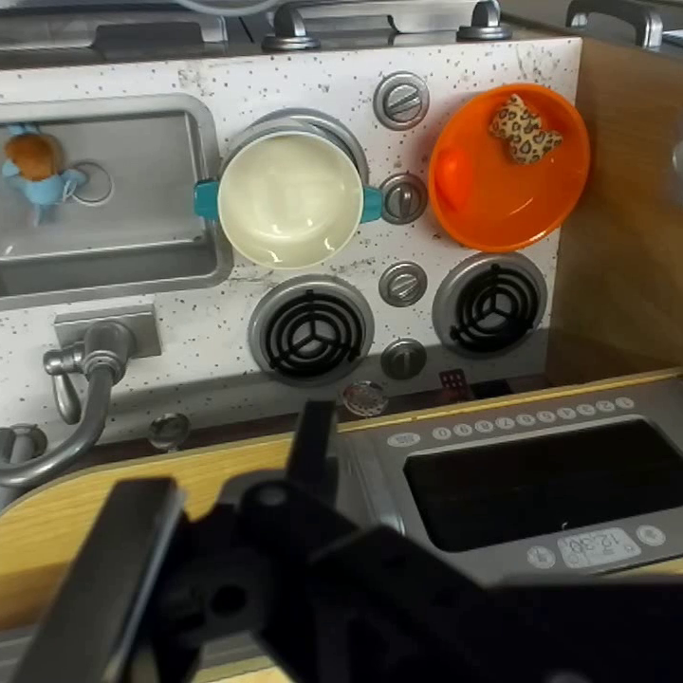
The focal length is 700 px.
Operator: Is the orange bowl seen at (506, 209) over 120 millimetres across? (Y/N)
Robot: Y.
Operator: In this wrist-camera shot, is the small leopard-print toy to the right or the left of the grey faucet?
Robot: Right.
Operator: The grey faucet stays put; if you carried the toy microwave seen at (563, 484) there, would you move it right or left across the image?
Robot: Left.
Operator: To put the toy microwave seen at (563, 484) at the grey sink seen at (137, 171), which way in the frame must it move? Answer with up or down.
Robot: Up.
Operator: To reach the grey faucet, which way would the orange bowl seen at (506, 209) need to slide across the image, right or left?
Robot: Left.
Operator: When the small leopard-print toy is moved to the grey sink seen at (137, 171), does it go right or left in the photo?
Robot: Left.
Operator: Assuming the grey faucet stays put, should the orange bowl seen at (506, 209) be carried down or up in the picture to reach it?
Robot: Down.
